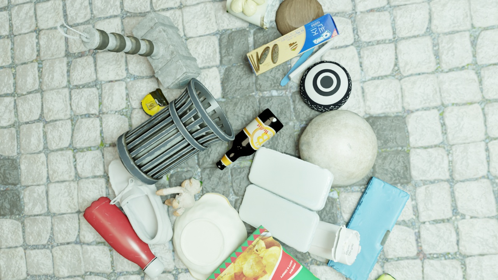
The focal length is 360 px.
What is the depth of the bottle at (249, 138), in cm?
84.4
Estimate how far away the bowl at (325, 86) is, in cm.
81.5
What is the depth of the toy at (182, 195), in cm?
85.9
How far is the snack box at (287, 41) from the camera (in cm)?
81.9
